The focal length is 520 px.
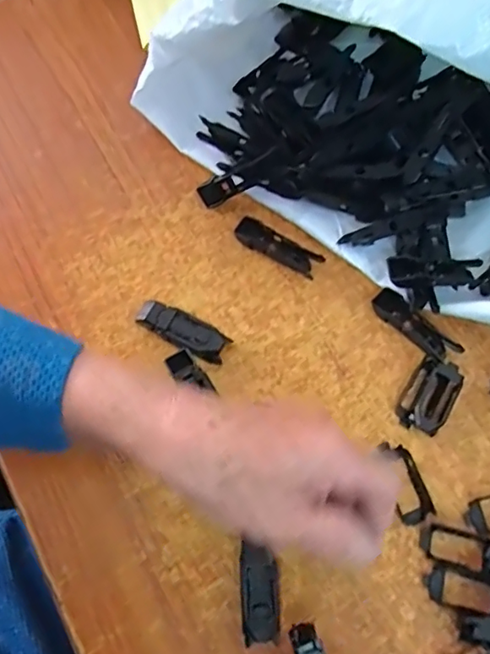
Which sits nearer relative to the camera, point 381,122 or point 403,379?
point 403,379

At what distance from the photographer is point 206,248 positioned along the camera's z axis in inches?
15.44

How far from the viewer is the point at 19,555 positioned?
408 millimetres

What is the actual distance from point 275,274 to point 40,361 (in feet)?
0.647

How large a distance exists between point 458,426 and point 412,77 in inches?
11.27

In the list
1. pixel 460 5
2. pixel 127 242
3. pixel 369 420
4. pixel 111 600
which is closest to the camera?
pixel 460 5

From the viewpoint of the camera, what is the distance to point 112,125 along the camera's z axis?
1.396ft

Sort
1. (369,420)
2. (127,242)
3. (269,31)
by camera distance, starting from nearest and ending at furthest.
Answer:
(369,420), (127,242), (269,31)

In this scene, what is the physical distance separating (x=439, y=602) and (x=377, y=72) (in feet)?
1.299

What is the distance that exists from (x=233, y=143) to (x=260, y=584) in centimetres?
31.1

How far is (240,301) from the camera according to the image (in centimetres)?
38.1

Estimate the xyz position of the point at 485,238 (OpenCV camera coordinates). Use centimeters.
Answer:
(17.9, -6.6, 39.0)

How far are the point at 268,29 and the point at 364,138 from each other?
14.5cm

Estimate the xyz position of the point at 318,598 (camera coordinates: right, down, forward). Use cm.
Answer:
(4.4, 16.3, 31.5)

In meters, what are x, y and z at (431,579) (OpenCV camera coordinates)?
(0.113, 0.153, 0.318)

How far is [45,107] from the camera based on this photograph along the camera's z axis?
0.431 m

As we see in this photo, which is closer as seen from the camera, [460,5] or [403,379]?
[460,5]

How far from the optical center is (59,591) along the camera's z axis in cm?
31.3

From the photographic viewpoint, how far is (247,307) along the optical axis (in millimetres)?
379

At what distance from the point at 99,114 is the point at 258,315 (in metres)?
0.217

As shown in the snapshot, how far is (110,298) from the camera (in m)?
0.378

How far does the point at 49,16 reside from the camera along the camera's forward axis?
1.518ft

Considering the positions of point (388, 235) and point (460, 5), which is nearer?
point (460, 5)
